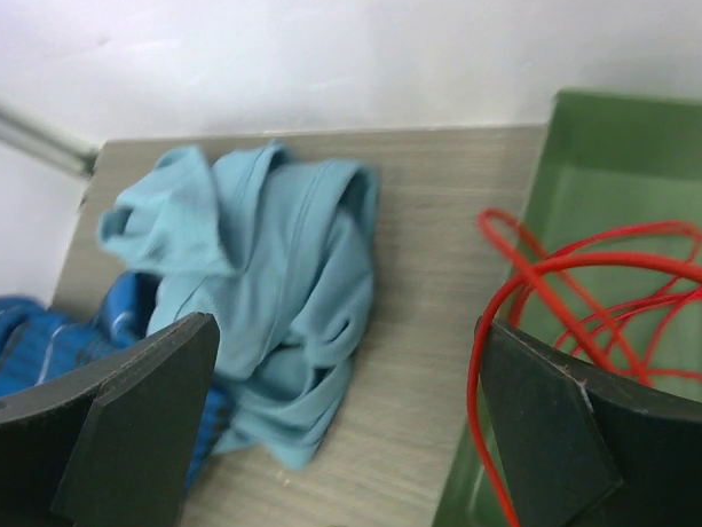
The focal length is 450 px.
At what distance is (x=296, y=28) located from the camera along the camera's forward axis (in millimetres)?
221

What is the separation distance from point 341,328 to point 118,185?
0.969 ft

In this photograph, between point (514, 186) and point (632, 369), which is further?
point (514, 186)

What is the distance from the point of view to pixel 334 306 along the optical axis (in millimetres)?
230

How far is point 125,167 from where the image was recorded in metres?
0.411

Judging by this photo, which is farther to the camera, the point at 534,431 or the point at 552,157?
the point at 552,157

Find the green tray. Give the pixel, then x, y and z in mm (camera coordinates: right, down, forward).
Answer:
[607, 199], at (128, -32, 222)

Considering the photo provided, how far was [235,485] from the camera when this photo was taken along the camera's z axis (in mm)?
275

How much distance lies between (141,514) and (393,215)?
0.210 meters

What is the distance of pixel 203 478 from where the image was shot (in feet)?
0.939

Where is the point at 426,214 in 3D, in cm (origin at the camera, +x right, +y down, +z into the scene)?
(4.5, -2.9, 26.5)

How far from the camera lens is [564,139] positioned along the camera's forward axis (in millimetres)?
208

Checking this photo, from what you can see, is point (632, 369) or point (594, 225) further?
point (594, 225)

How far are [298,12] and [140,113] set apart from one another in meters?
0.211

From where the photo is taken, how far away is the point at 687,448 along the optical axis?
55 mm

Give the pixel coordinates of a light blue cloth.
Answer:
(265, 304)

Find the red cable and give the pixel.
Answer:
(475, 372)

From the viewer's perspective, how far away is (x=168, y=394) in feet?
0.358

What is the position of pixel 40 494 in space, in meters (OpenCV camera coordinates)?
(-0.045, 0.034, 0.065)

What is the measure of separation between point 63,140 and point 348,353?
1.265 ft
